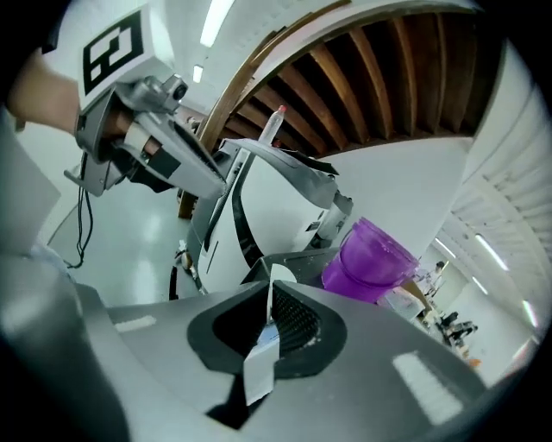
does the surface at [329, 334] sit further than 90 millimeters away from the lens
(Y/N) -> N
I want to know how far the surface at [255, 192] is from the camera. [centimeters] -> 48.2
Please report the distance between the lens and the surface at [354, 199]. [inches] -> 52.3
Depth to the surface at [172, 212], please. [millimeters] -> 1364
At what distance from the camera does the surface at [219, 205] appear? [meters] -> 0.588
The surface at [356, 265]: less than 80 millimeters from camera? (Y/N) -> N
